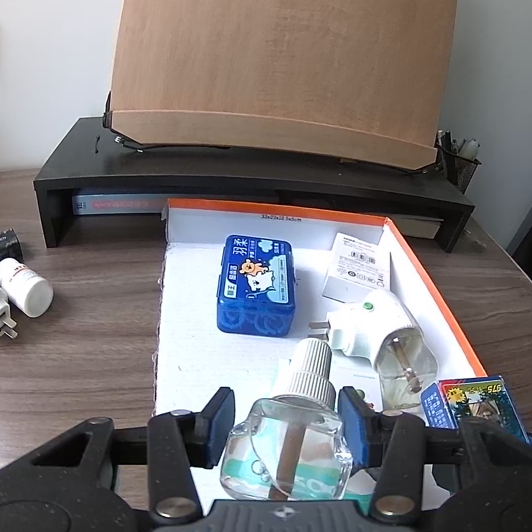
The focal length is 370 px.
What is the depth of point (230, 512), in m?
0.058
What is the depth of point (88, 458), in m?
0.071
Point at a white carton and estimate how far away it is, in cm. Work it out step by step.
Location: (356, 267)
Endpoints: (329, 265), (390, 278)
Span in the image = sqrt((390 - 329)^2 + (278 - 265)^2) = 62 px
Physical span: about 5.8 cm
Depth = focal length * physical span / span in the image = 370 * 5.8 / 62 = 34.6 cm
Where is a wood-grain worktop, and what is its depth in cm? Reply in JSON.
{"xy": [40, 370], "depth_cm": 22.3}
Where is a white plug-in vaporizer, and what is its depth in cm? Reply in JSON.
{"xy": [381, 340], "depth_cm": 25.3}
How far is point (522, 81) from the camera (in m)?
0.500
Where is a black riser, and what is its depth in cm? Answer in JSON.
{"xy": [239, 175], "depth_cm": 32.5}
